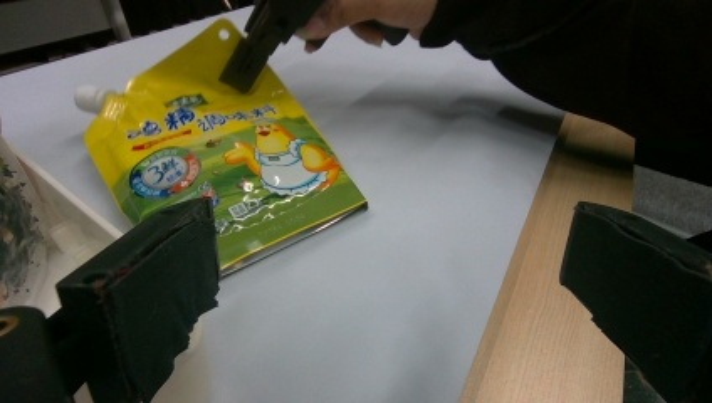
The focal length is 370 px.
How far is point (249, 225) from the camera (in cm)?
20.6
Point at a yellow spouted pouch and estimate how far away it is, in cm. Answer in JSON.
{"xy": [188, 138], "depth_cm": 25.5}
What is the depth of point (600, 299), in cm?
8.0
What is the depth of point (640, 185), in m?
1.222
